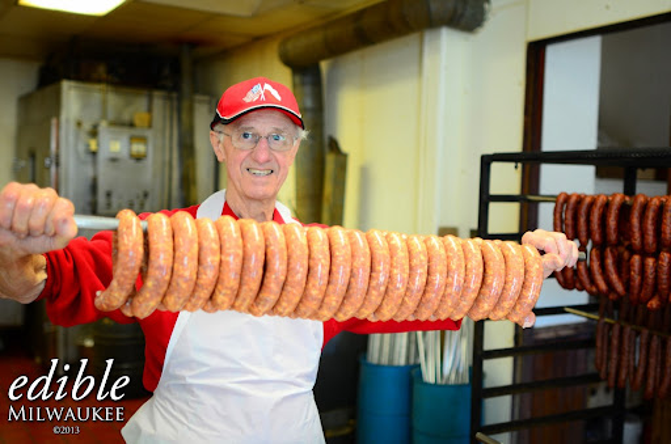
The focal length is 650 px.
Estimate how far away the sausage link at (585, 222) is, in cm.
273.4
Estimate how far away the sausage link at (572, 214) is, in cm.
278.5
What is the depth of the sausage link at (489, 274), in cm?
160.8
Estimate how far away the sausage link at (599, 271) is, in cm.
272.7
